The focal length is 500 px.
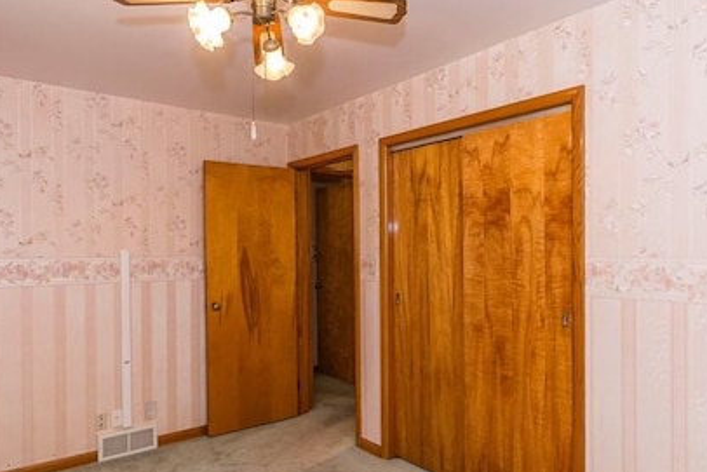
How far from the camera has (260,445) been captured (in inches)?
129

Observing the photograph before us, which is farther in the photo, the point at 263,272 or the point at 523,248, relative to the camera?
the point at 263,272

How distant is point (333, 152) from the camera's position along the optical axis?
3.55 meters

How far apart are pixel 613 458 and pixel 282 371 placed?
234 centimetres

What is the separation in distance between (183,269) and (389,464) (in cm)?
188

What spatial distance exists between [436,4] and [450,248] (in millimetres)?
1287

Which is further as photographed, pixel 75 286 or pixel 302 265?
pixel 302 265

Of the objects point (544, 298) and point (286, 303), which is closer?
point (544, 298)

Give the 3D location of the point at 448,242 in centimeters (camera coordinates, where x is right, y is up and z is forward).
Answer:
(53, -5, 289)

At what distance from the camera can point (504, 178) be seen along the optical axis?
249 centimetres

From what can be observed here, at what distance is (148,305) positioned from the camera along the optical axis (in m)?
3.29

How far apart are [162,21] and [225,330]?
210cm

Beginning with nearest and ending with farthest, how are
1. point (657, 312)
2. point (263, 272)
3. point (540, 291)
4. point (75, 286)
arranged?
1. point (657, 312)
2. point (540, 291)
3. point (75, 286)
4. point (263, 272)

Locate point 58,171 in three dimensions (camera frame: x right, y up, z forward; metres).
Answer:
(-1.80, 0.39, 2.97)

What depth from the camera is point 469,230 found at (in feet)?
8.74

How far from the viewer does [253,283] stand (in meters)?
3.66

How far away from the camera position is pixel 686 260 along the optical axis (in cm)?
192

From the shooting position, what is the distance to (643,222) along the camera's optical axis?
2.03m

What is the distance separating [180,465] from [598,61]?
3071 mm

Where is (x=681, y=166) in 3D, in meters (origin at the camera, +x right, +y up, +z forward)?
(1.21, 0.25, 1.94)

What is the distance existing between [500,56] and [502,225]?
826 millimetres

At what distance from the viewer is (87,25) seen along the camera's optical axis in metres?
2.19

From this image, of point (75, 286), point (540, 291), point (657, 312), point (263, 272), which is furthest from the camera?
point (263, 272)
